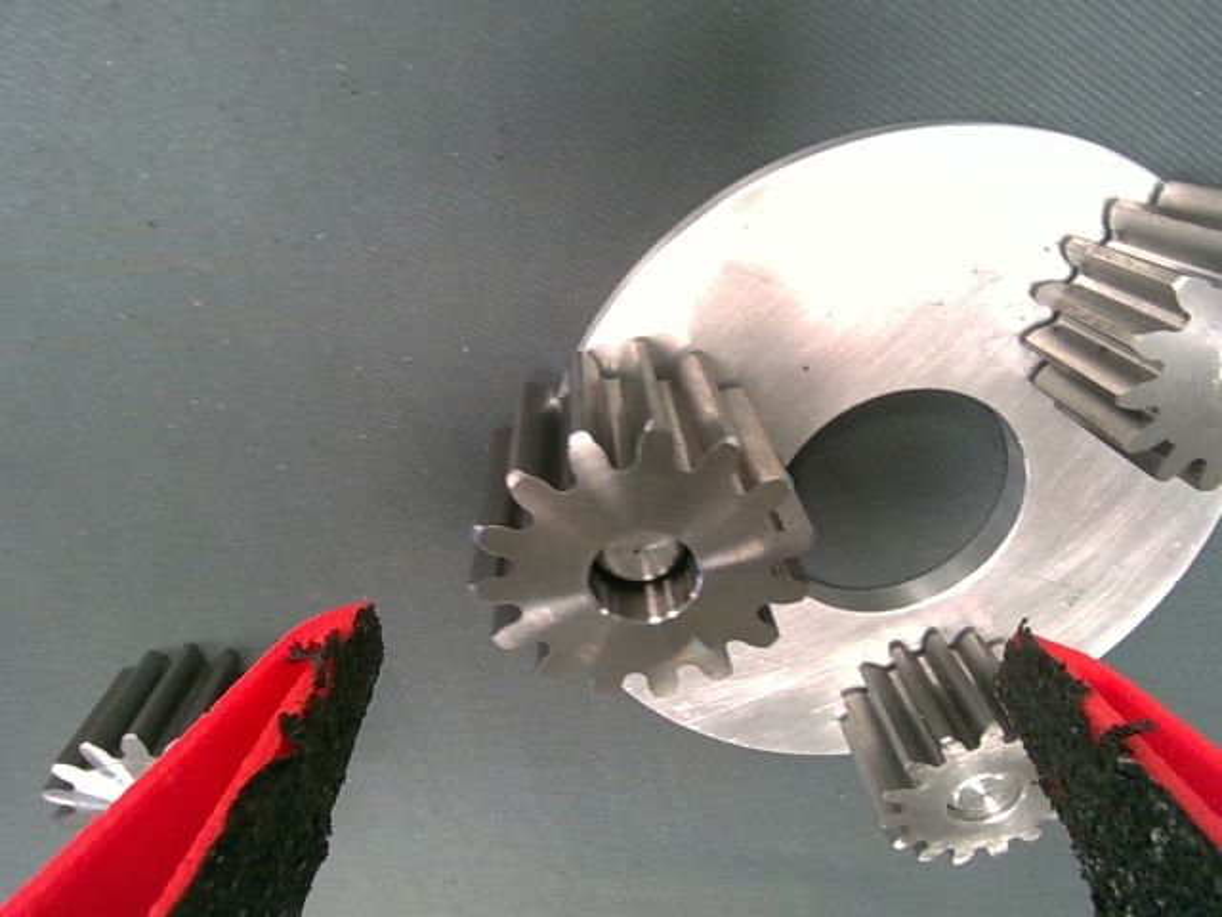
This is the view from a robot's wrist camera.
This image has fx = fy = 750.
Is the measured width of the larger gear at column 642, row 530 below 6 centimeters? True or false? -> true
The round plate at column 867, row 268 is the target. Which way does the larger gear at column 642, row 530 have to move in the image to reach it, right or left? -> right
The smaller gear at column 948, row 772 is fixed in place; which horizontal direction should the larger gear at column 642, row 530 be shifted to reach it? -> right
